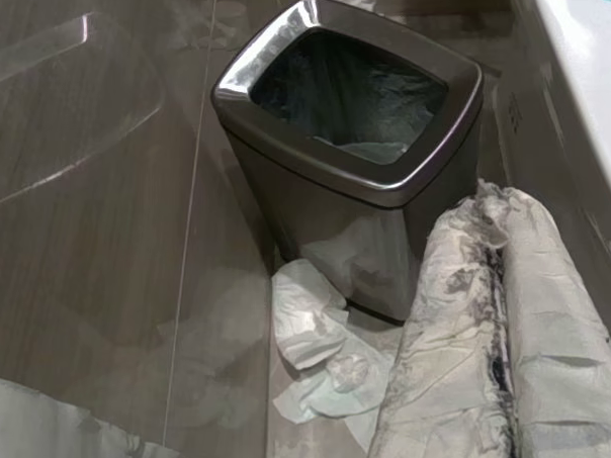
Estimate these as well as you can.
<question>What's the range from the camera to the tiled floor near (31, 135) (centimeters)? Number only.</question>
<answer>34.6</answer>
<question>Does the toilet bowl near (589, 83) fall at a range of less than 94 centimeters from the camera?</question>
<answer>yes</answer>
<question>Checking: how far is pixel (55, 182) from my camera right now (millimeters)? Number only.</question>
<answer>362</answer>
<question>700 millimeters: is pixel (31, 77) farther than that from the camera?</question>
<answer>no</answer>
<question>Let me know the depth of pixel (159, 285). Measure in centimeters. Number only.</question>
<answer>48.8</answer>
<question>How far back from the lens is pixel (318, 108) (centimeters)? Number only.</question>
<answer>73.2</answer>
